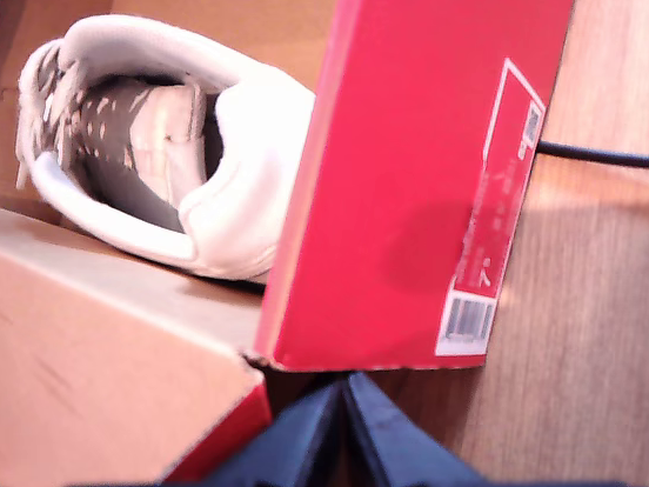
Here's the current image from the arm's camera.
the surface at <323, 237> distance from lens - 0.102 m
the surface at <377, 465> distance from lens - 0.083 m
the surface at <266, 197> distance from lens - 0.144 m
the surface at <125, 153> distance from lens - 0.198 m
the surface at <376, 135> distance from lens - 0.109 m
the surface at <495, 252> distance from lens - 0.172 m
